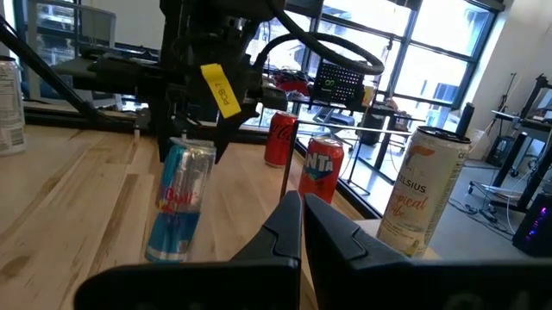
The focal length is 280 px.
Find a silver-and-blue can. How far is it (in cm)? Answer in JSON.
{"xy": [191, 158], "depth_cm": 28.3}
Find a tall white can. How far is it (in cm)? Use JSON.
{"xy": [12, 117], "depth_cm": 45.2}
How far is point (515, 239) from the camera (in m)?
2.42
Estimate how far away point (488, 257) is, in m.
2.12
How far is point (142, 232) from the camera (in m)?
0.36
